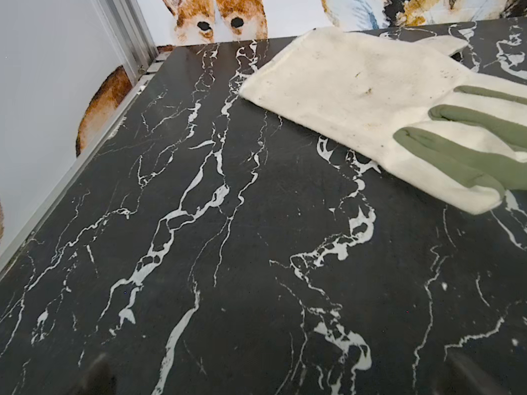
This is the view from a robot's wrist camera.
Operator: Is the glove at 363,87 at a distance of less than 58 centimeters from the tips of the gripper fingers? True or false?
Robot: True
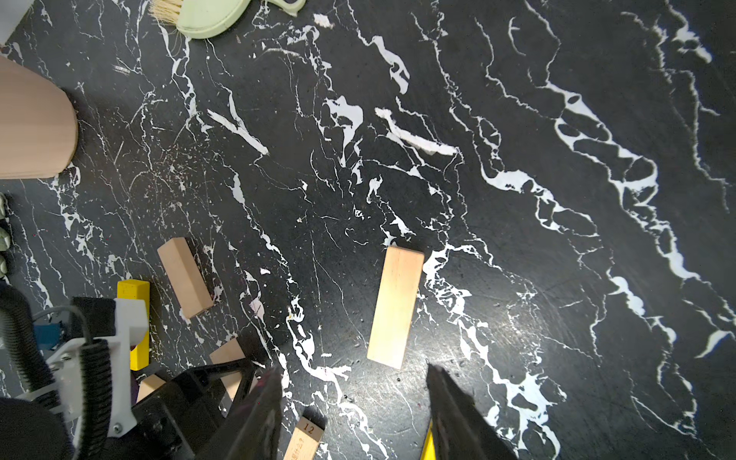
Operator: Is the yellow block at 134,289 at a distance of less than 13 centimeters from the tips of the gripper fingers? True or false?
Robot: False
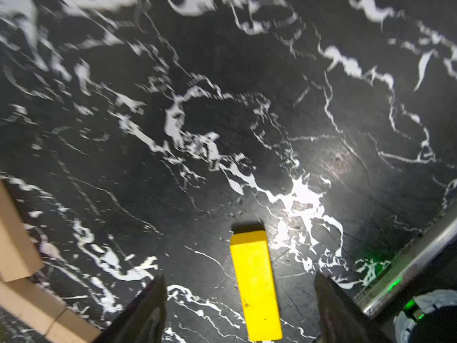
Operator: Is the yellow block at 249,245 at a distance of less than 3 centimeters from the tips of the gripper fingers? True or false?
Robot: False
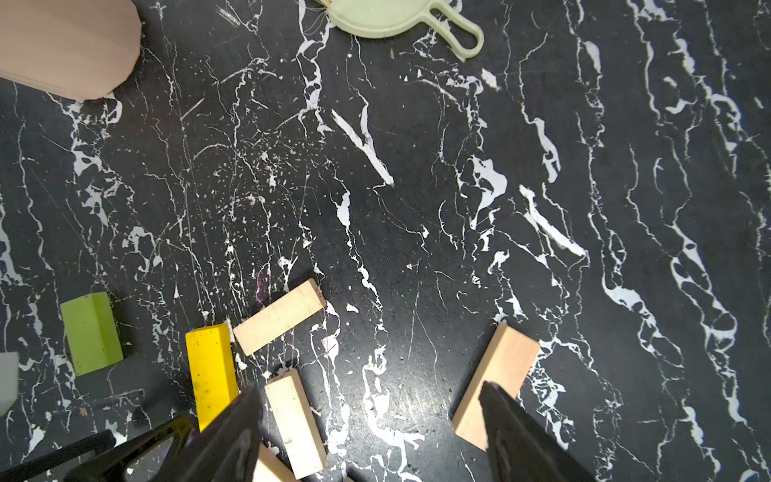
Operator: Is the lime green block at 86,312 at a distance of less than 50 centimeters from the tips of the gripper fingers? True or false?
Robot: True
